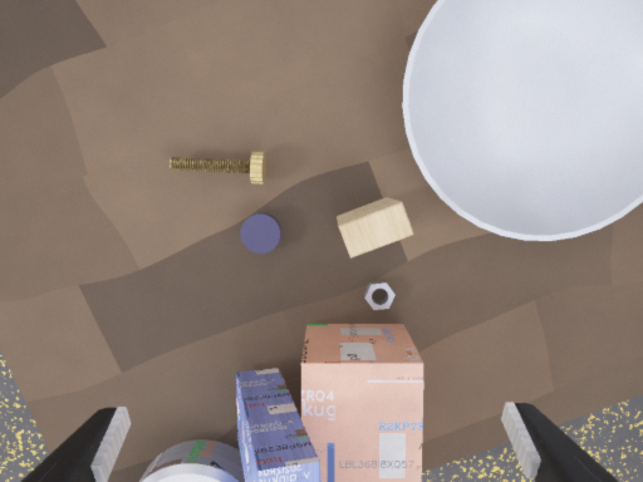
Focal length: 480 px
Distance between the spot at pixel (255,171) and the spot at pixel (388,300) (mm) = 111 millimetres
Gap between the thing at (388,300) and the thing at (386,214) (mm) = 29 millimetres
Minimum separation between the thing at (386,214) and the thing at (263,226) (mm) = 34 millimetres
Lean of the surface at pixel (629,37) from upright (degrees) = 45°
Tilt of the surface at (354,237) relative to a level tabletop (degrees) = 0°
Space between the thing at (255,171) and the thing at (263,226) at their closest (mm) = 17 millimetres
